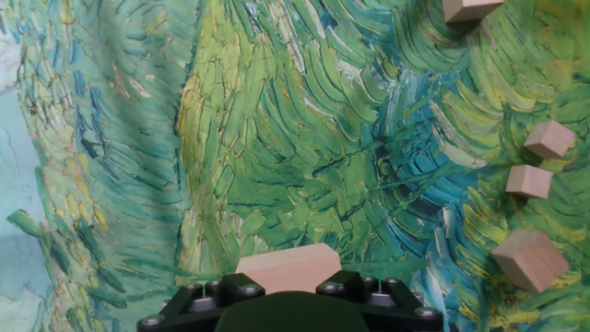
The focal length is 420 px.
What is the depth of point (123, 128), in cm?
28.9
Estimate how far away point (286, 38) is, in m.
0.304
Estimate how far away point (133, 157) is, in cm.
28.8
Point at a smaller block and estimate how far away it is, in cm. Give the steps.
Location: (549, 139)
Edges: (540, 156), (559, 124)
Span in the image = √((559 - 540)² + (156 - 124)²) = 37 px
Physical span ≈ 2.6 cm
Depth = focal length × physical span / span in the image = 420 × 2.6 / 37 = 29.5 cm
